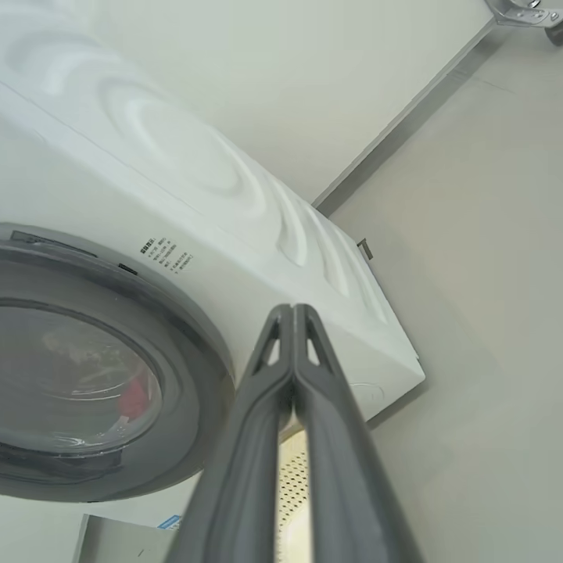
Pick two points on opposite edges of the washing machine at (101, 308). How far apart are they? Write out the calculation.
True span ≈ 72.7 cm
Edges: (101, 43), (101, 514)
Apparent span = 514 − 43 = 471 px
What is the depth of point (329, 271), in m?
0.591
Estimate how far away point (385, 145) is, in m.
1.054
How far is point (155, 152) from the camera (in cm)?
44.8
